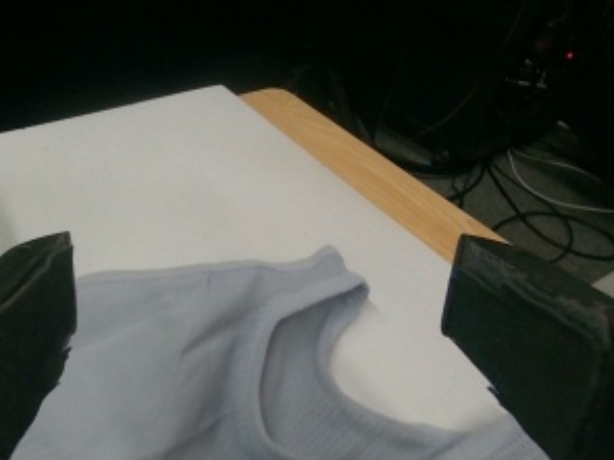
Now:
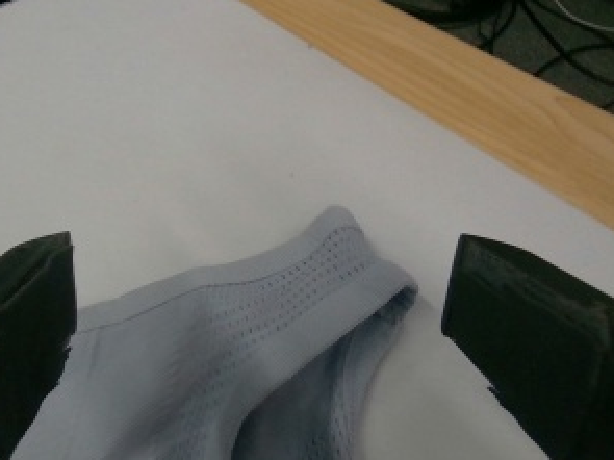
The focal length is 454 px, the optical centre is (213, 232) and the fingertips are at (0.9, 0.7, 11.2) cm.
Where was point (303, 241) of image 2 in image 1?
[308, 260]
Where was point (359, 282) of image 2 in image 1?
[334, 279]
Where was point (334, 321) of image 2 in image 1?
[313, 295]
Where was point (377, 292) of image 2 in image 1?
[344, 283]
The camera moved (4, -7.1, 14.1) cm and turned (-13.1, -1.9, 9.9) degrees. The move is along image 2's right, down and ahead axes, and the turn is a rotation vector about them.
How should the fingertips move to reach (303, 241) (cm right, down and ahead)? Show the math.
Match in image 1: (308, 260)
Lens distortion: small
Without the rotation = (308, 260) rotated by (13.1, 1.9, -9.9) degrees = (320, 137)
Shift in y = 137 - 241 = -104 px
Pixels from centre = 137 - 232 = -95 px
Depth = (focal length · move down - pixels from centre · move ahead) / shift = (454 · (-7.1) - (-95) · 14.1) / (-104) = (-3223.4 - (-1339.5)) / (-104) = -1883.9 / (-104) = 18.1 cm
Right of the camera = (x - centre x) · depth / focal length = (303 - 213) · 18.1 / 454 = 3.6 cm
Down from the camera = (y - centre y) · depth / focal length = (241 - 232) · 18.1 / 454 = 0.4 cm
Offset = (right, down, depth) - fingertips = (3.6, 0.4, 18.1) - (0.9, 0.7, 11.2) = (2.7, -0.3, 6.9) cm
Would closing now pinch that exact spot? no
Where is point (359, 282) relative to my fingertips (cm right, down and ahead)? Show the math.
Match in image 1: (334, 279)
Lens distortion: small
Without the rotation = (334, 279) rotated by (13.1, 1.9, -9.9) degrees = (349, 152)
Shift in y = 152 - 282 = -130 px
Pixels from centre = 152 - 232 = -80 px
Depth = (focal length · move down - pixels from centre · move ahead) / shift = (454 · (-7.1) - (-80) · 14.1) / (-130) = (-3223.4 - (-1128)) / (-130) = -2095.4 / (-130) = 16.1 cm
Right of the camera = (x - centre x) · depth / focal length = (359 - 213) · 16.1 / 454 = 5.2 cm
Down from the camera = (y - centre y) · depth / focal length = (282 - 232) · 16.1 / 454 = 1.8 cm
Offset = (right, down, depth) - fingertips = (5.2, 1.8, 16.1) - (0.9, 0.7, 11.2) = (4.3, 1.1, 4.9) cm
Would closing now pinch that exact spot? no
